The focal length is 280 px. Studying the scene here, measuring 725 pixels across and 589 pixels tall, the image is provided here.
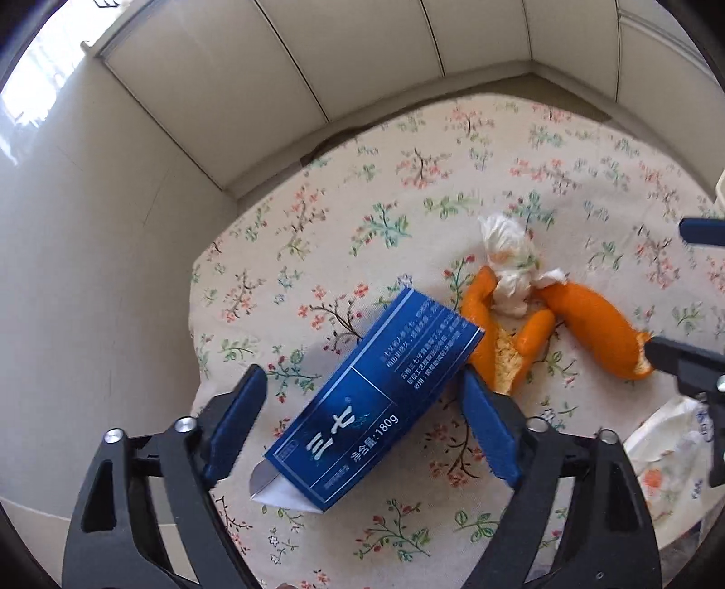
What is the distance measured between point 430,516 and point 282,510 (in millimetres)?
102

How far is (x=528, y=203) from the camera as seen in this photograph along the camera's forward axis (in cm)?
16.8

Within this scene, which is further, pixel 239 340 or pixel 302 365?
pixel 239 340

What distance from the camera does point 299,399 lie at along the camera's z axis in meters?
0.174

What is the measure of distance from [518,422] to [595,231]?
171 millimetres

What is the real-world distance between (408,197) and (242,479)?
26.2 cm

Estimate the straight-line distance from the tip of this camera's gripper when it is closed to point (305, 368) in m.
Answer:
0.061

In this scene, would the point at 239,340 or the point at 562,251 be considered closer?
the point at 562,251

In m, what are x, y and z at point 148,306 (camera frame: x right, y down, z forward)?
(-0.357, 0.016, 0.369)

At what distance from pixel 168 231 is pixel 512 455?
25.42 inches

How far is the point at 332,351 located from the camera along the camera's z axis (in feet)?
0.579

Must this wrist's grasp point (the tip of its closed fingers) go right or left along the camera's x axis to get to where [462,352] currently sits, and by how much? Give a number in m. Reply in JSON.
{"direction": "right", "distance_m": 0.041}

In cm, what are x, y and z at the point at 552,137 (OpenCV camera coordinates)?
(19.4, -16.3, 20.2)

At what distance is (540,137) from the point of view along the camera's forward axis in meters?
0.205

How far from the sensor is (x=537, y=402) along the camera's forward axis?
129 millimetres

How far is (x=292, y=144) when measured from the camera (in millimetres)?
757

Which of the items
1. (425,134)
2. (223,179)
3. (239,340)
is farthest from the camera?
(223,179)

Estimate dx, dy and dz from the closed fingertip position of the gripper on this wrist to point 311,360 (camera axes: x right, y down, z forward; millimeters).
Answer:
(-33, 7, 47)

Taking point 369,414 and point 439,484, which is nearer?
point 369,414

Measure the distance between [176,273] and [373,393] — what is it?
20.60 inches

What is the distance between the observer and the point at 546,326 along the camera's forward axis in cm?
13.5

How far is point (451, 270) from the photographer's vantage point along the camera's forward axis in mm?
173

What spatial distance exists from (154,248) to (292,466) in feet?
1.689

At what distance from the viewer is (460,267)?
0.172m

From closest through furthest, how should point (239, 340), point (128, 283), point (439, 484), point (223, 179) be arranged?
point (439, 484) < point (239, 340) < point (128, 283) < point (223, 179)

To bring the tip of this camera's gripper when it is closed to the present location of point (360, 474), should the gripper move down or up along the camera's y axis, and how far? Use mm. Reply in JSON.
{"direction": "down", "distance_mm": 41}

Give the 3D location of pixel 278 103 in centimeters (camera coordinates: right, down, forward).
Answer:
(-23.2, -53.3, 61.5)
